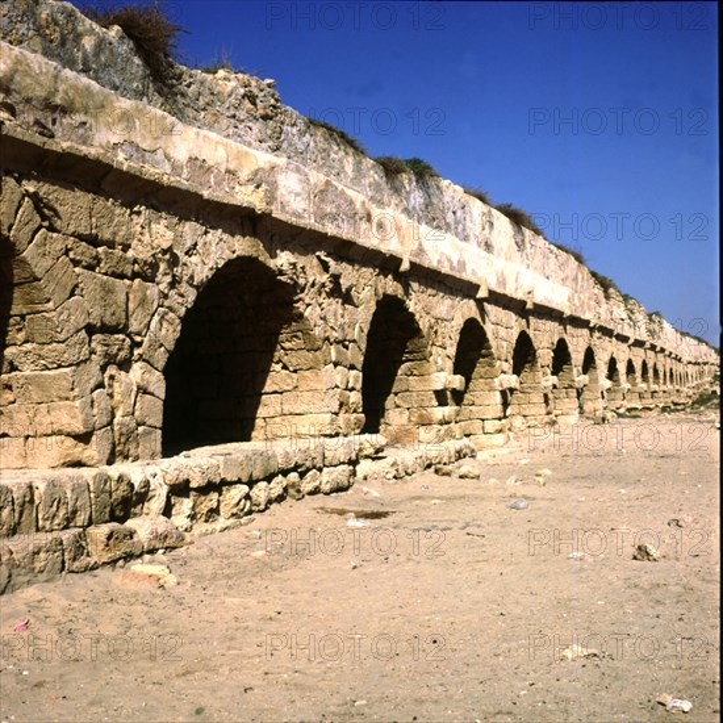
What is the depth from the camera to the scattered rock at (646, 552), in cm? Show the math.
Edge pixels: (631, 554), (660, 556)
Physical size across the line of sight ≈ 18.5 cm
Size in pixels = √((660 − 631)² + (556 − 554)²) = 29 px
Focal length ≈ 800 px
Depth = focal length × physical size / size in pixels = 800 × 18.5 / 29 = 510.3 cm
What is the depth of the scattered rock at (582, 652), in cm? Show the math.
Edge pixels: (559, 656), (599, 650)
Physical size across the line of sight ≈ 17.6 cm
Size in pixels = √((599 − 559)² + (656 − 650)²) = 40 px
Depth = focal length × physical size / size in pixels = 800 × 17.6 / 40 = 352.0 cm
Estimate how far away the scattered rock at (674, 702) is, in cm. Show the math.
Edge pixels: (656, 700), (692, 709)
Physical size across the line of sight ≈ 13.5 cm
Size in pixels = √((692 − 656)² + (709 − 700)²) = 37 px
Depth = focal length × physical size / size in pixels = 800 × 13.5 / 37 = 291.9 cm
